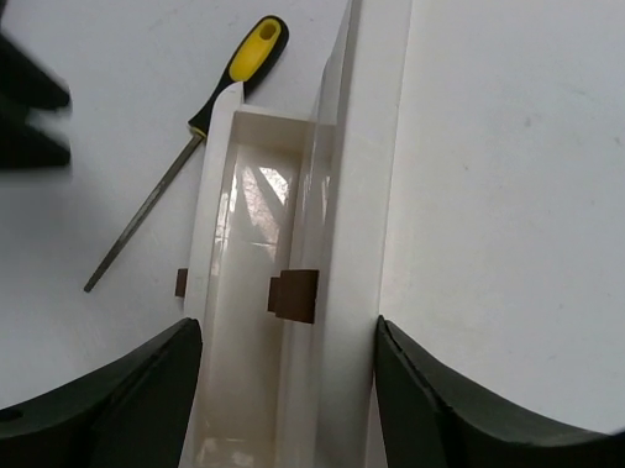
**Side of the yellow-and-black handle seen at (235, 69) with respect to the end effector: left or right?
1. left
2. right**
1.

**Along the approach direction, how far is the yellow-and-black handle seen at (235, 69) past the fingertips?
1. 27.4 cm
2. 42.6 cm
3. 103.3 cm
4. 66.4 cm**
1.

